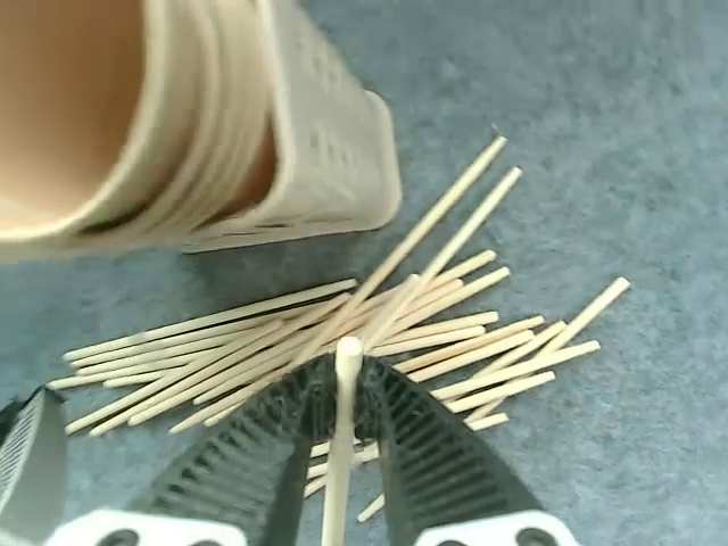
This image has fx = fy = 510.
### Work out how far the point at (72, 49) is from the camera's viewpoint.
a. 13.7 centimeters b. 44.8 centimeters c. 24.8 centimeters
a. 13.7 centimeters

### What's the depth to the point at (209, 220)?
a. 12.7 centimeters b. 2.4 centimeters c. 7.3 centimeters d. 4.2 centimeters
a. 12.7 centimeters

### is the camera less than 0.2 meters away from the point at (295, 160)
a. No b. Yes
b. Yes

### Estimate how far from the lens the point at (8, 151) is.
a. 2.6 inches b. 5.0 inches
b. 5.0 inches

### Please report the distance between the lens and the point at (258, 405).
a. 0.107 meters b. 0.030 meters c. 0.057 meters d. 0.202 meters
a. 0.107 meters

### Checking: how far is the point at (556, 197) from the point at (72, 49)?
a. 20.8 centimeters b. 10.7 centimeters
a. 20.8 centimeters

